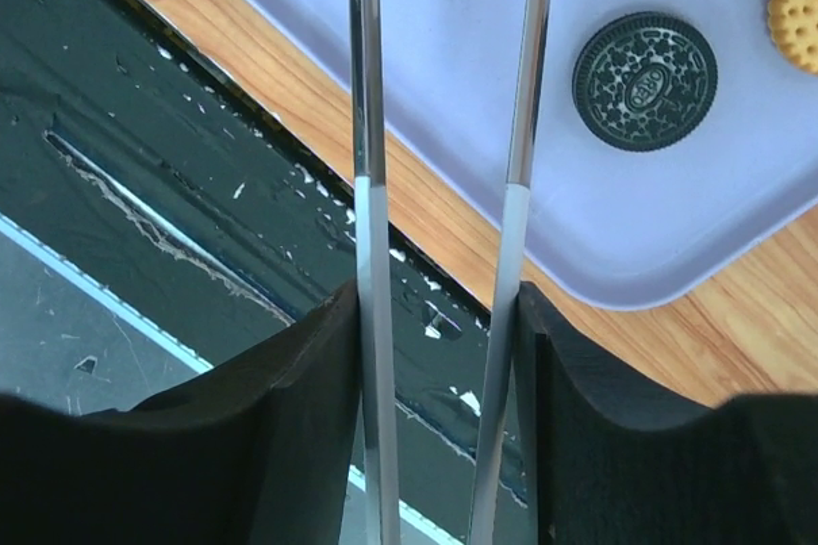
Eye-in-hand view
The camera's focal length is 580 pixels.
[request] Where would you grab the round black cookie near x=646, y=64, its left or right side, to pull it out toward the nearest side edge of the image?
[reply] right
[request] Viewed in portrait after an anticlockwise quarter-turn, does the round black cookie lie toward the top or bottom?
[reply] top
